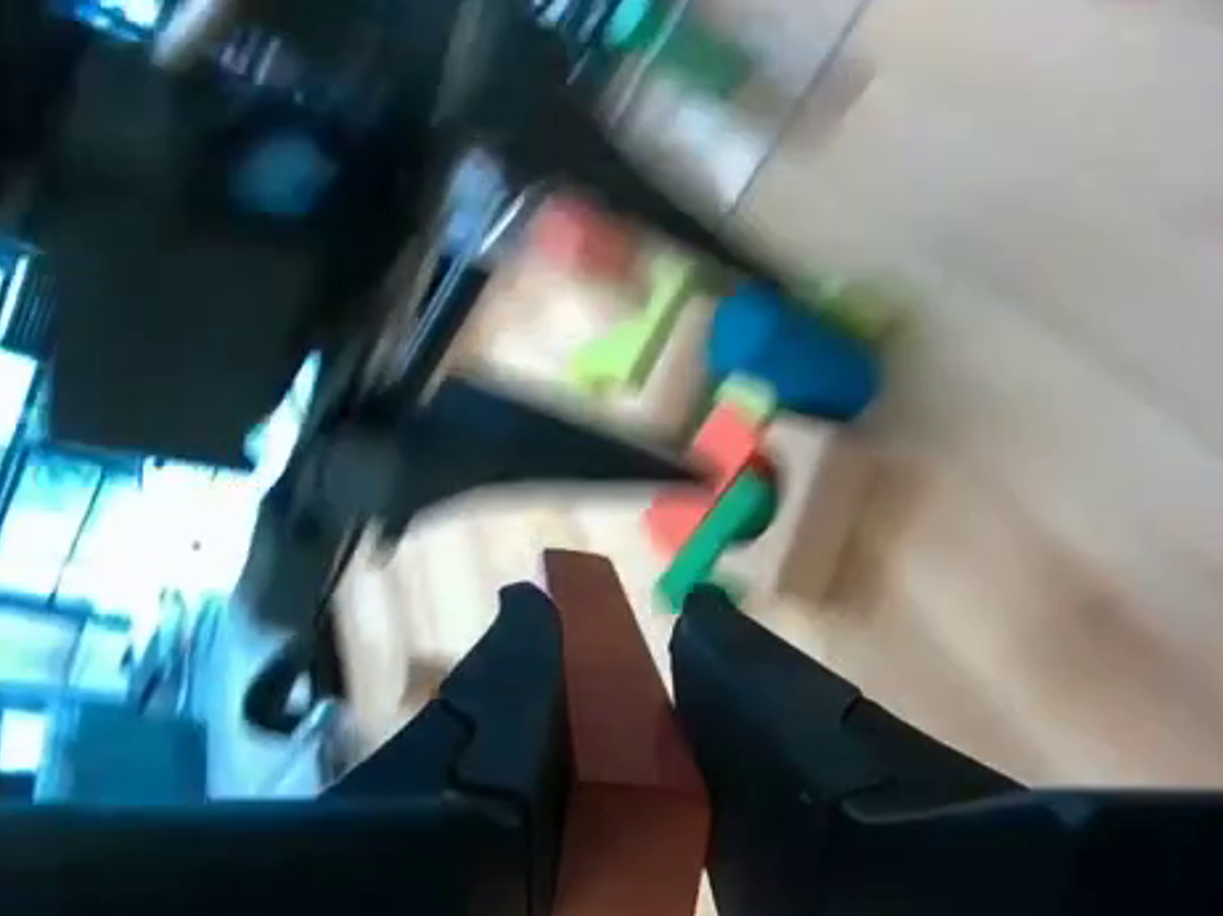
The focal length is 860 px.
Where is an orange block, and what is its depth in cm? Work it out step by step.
Position in the image: (721, 438)
Edges: (648, 530), (757, 421)
Apparent size = sqrt((757 - 648)^2 + (530 - 421)^2) = 154 px
Actual size ≈ 6.2 cm
Distance = focal length * actual size / apparent size = 860 * 6.2 / 154 = 34.6 cm
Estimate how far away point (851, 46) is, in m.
0.371
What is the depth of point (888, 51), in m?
0.353
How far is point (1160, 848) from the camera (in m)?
0.035
